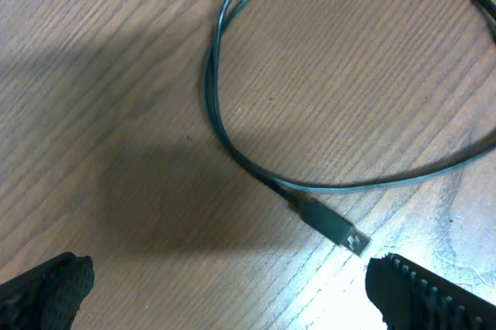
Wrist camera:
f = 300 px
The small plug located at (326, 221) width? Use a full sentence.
The true width of the small plug located at (326, 221) is 1.6 centimetres.

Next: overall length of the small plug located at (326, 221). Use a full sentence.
In the real world, the longest dimension of the small plug located at (326, 221) is about 4.8 centimetres.

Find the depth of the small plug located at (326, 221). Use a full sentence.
The small plug located at (326, 221) sits 18.9 centimetres from the camera.

